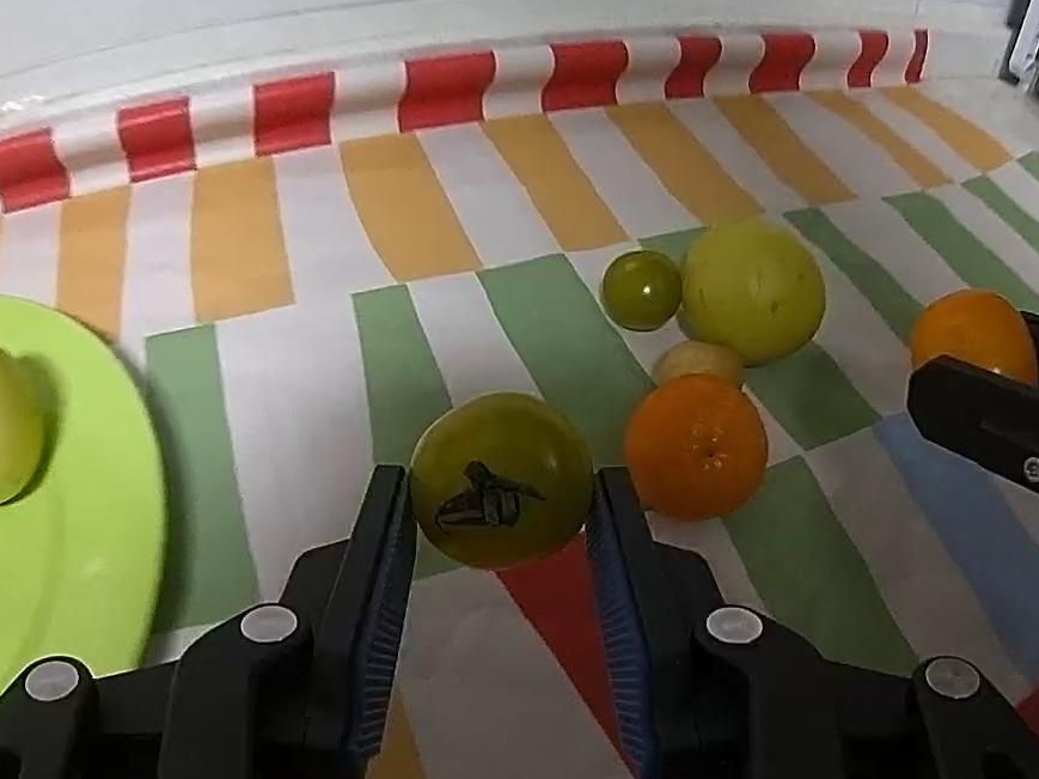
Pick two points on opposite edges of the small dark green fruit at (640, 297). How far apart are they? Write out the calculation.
Real span ~ 2.9 cm
Opposite edges: (640, 249), (640, 332)
Span in the image = 332 - 249 = 83 px
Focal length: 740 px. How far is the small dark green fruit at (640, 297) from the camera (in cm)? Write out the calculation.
Distance from the camera = focal length * real span / span in the image = 740 * 2.9 / 83 = 25.9 cm
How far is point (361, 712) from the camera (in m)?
0.068
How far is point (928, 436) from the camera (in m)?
0.139
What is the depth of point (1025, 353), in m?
0.136
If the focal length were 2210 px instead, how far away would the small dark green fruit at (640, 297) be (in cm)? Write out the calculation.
Distance from the camera = focal length * real span / span in the image = 2210 * 2.9 / 83 = 77.2 cm
